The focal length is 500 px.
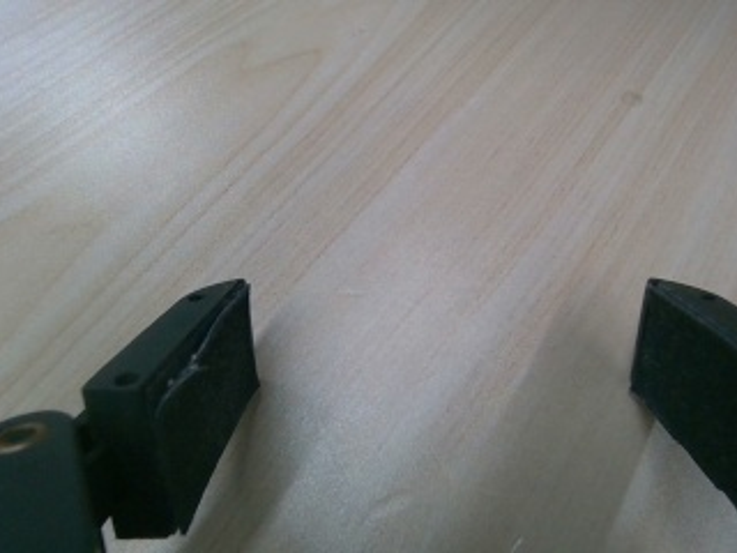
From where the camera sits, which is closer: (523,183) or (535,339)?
(535,339)

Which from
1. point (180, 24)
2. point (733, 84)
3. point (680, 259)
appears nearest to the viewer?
point (680, 259)

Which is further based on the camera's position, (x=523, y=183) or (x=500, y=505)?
(x=523, y=183)

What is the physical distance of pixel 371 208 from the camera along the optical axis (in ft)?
0.403

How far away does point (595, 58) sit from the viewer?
0.147 m

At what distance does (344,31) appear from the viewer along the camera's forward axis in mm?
157

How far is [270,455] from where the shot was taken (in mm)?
96

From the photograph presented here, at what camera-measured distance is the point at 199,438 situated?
7.1cm

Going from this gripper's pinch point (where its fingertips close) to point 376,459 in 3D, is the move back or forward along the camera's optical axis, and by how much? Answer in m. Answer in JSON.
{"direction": "back", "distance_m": 0.017}

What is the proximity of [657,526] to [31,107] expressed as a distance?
0.603 ft

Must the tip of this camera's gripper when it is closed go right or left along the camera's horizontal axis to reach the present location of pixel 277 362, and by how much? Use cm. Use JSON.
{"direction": "left", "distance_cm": 3.5}

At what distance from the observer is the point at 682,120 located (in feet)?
0.438

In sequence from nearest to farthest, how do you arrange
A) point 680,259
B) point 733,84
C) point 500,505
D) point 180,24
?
point 500,505 < point 680,259 < point 733,84 < point 180,24

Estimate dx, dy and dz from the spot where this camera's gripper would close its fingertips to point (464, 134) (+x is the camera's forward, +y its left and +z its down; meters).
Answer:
(0.022, -0.009, -0.045)

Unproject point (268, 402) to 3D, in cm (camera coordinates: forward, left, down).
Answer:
(10.1, 2.0, 2.5)

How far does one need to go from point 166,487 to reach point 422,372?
2.10 inches

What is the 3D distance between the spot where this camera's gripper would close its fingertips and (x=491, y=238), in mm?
21

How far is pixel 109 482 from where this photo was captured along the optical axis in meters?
0.062

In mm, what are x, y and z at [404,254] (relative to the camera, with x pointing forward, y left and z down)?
(116, -8, -5)

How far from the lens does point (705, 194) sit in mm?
121

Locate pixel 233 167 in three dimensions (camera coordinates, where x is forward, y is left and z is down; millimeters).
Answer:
(131, 35, -28)

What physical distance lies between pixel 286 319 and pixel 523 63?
10.5 centimetres

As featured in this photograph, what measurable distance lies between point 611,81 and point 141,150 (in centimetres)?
13.4

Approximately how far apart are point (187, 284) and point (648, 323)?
0.309ft

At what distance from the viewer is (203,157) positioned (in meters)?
0.133

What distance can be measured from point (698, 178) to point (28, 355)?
163 mm
